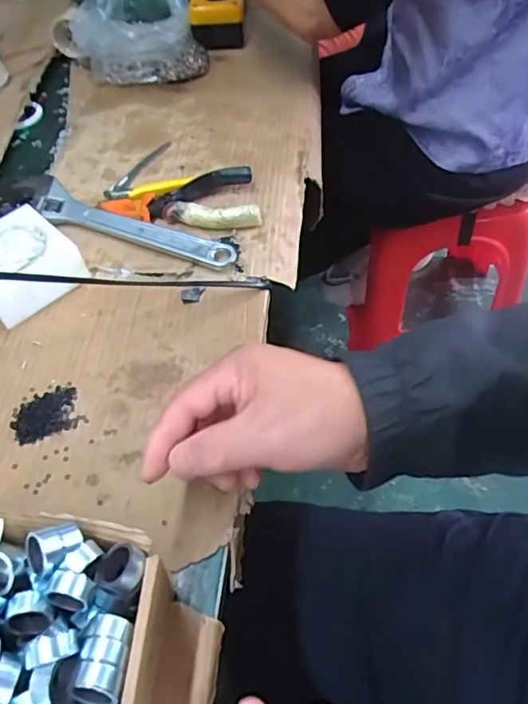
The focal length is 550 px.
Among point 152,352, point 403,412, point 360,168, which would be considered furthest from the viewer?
point 360,168

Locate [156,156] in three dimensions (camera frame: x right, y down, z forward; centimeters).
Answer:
(-11.6, -21.1, 58.4)

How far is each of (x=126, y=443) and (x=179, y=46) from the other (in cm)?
53.8

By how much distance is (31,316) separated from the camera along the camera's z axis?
0.461 metres

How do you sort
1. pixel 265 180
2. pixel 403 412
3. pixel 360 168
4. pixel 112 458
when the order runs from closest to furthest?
pixel 403 412, pixel 112 458, pixel 265 180, pixel 360 168

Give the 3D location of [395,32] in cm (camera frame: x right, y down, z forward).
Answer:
(17.9, -43.6, 72.4)

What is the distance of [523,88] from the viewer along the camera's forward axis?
687mm

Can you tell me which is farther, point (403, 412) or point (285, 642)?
point (285, 642)

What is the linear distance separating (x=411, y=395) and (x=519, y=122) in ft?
1.985

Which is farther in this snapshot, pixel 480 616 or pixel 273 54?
pixel 273 54

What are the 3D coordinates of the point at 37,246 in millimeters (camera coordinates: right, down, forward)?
(-190, -89, 458)

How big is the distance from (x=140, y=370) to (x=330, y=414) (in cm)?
19.0

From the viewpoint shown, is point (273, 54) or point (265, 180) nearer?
point (265, 180)

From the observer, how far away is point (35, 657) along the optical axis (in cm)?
25.0

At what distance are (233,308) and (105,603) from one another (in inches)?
9.67

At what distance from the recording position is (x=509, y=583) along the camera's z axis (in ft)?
1.353

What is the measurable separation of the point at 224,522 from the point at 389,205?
60.2cm

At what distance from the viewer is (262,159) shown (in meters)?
0.577

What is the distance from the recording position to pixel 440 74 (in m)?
0.685

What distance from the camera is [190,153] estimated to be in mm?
589

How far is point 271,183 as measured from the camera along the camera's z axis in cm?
55.6

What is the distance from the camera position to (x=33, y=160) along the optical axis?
59.8cm

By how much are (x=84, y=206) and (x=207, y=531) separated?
1.093 feet
